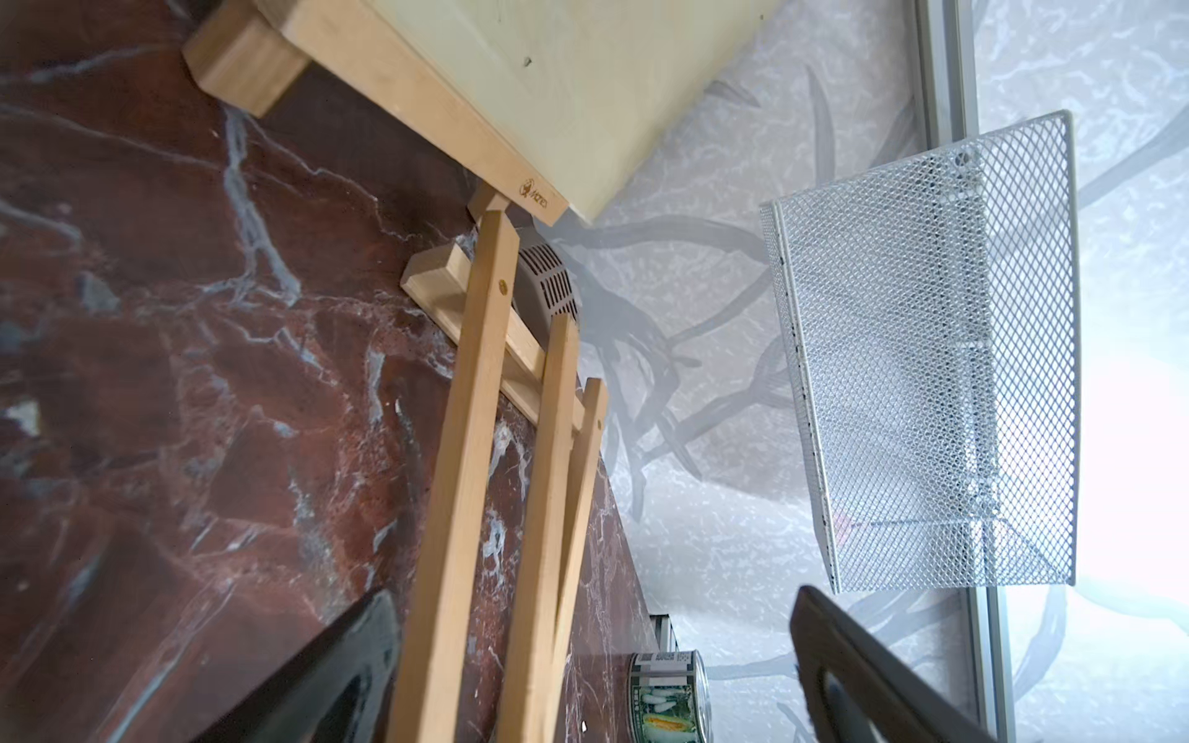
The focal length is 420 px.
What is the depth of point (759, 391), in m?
0.474
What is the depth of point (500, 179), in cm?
21.7
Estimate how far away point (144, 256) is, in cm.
10.9
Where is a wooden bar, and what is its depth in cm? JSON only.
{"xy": [423, 716], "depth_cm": 11.9}
